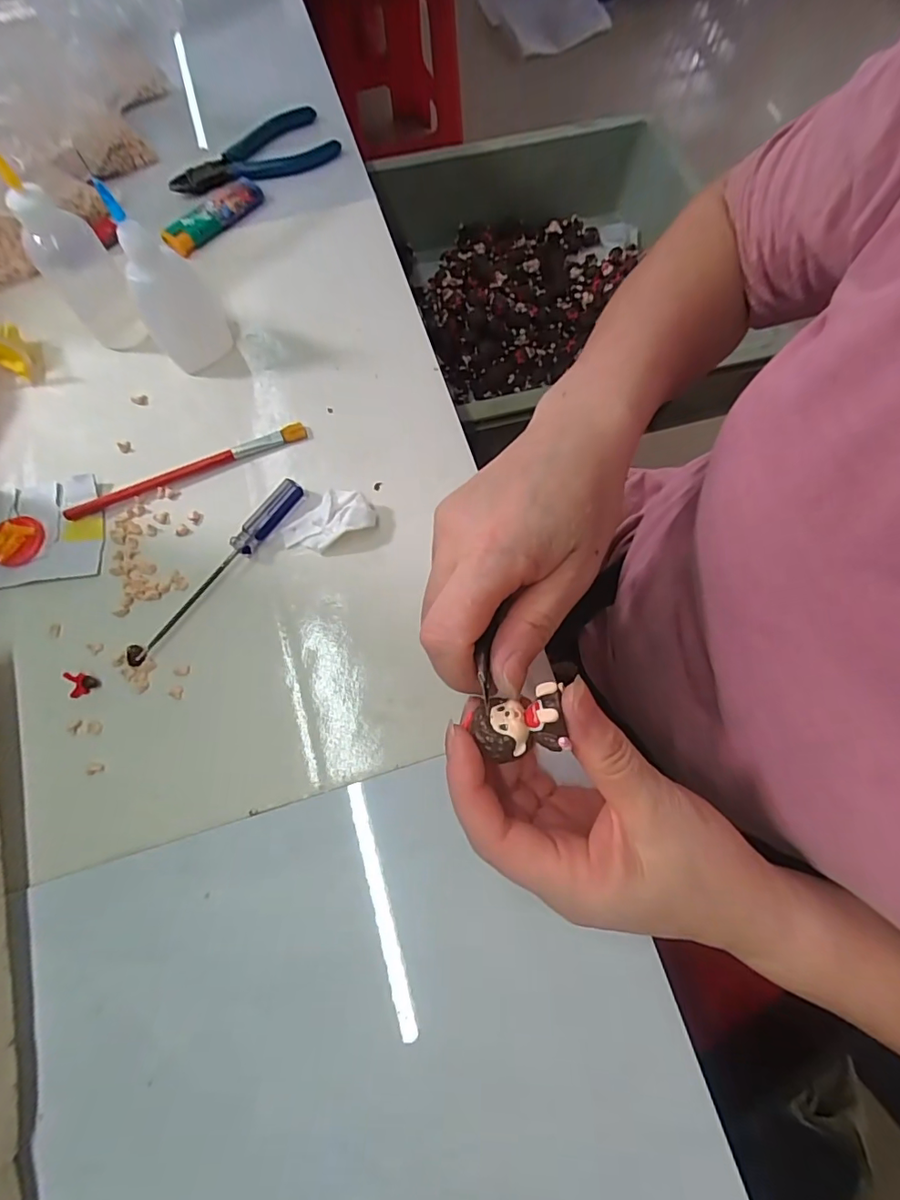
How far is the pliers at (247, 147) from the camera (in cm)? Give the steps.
Edge pixels: (169, 187), (316, 120)
Actual size parallel to the image plane ≈ 12.3 cm
Apparent size = sqrt((316 - 169)^2 + (187 - 120)^2) = 162 px
Focal length ≈ 510 px
Depth = focal length * actual size / apparent size = 510 * 12.3 / 162 = 38.7 cm
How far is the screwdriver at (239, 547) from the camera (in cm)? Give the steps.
Edge pixels: (298, 484), (130, 666)
Actual size parallel to the image plane ≈ 14.0 cm
Apparent size = sqrt((298 - 130)^2 + (666 - 484)^2) = 248 px
Depth = focal length * actual size / apparent size = 510 * 14.0 / 248 = 28.8 cm
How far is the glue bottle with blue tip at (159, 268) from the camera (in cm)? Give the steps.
Edge pixels: (91, 180), (231, 350)
Actual size parallel to the image plane ≈ 12.6 cm
Apparent size = sqrt((231 - 91)^2 + (350 - 180)^2) = 220 px
Depth = focal length * actual size / apparent size = 510 * 12.6 / 220 = 29.2 cm
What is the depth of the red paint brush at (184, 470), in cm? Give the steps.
Edge pixels: (63, 516), (307, 429)
Actual size parallel to the image plane ≈ 15.6 cm
Apparent size = sqrt((307 - 63)^2 + (516 - 429)^2) = 259 px
Depth = focal length * actual size / apparent size = 510 * 15.6 / 259 = 30.7 cm
